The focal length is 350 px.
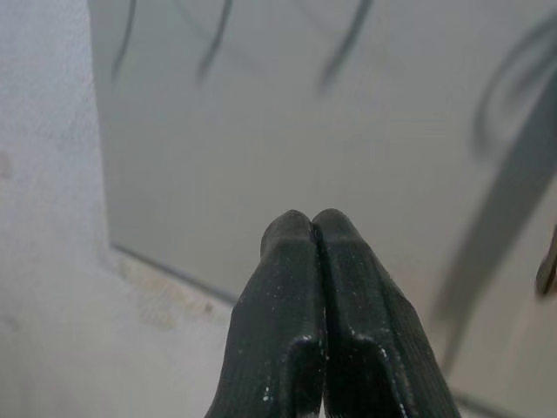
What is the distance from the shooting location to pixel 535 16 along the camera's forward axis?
3.99 inches

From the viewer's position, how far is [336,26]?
13.2cm

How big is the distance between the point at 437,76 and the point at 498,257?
66mm

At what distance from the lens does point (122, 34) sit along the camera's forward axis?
0.643 feet

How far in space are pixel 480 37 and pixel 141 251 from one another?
0.221 m

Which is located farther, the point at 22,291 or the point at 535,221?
the point at 22,291

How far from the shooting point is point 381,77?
12.8 centimetres

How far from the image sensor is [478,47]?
0.362ft

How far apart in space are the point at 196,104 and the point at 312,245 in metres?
0.126

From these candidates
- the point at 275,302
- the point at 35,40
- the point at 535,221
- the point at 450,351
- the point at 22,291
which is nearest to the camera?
the point at 275,302

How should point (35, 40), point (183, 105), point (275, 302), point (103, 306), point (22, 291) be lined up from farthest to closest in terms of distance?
point (22, 291) > point (103, 306) > point (35, 40) > point (183, 105) > point (275, 302)

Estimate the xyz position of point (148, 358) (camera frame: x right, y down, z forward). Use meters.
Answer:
(-0.099, 0.117, 0.274)

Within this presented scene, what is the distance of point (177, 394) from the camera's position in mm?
263

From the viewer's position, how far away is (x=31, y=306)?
1.259 ft

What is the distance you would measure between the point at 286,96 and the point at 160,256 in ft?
0.457

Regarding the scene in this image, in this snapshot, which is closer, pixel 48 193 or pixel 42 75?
pixel 42 75

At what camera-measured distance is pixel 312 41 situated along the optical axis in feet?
0.454

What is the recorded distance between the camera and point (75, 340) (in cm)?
34.2

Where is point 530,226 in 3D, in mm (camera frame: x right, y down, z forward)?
(84, 6, 115)

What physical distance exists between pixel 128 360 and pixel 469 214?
0.282 meters

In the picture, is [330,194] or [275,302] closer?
[275,302]

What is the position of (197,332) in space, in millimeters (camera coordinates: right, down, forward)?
(-51, 82, 231)

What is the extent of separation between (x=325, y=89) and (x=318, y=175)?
0.115 feet
